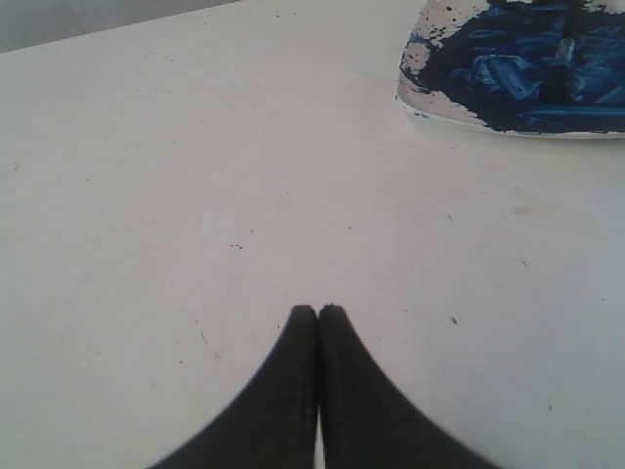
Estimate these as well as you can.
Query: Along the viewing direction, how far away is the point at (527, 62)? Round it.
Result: About 41 cm.
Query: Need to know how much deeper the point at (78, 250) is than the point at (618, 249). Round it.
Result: About 7 cm.
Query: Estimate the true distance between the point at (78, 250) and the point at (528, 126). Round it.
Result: About 33 cm.
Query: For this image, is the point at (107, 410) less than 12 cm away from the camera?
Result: No.
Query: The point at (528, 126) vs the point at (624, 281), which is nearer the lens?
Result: The point at (624, 281).
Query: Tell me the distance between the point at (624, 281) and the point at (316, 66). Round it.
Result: About 34 cm.
